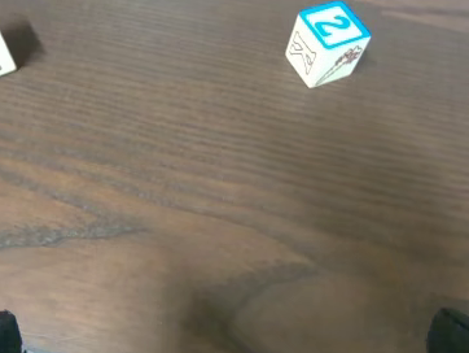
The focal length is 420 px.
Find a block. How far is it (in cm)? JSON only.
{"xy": [329, 35], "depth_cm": 21.5}
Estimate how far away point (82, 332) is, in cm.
17.0
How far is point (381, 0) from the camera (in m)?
0.279
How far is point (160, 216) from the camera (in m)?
0.196
